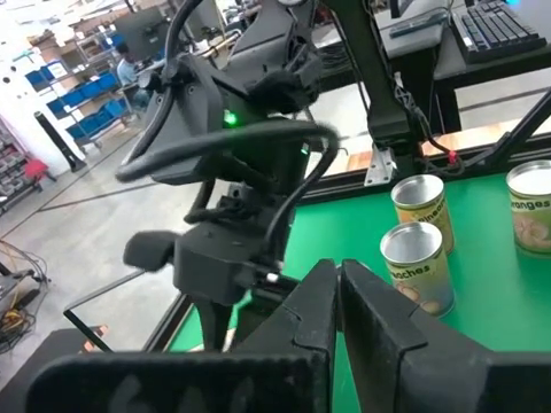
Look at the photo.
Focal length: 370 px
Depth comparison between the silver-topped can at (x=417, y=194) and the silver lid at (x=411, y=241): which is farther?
the silver-topped can

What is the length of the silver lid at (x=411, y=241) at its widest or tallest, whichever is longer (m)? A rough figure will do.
about 0.07 m

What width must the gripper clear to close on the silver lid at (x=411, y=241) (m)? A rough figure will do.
about 0.05 m

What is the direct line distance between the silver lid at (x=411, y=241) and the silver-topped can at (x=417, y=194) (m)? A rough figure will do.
about 0.10 m

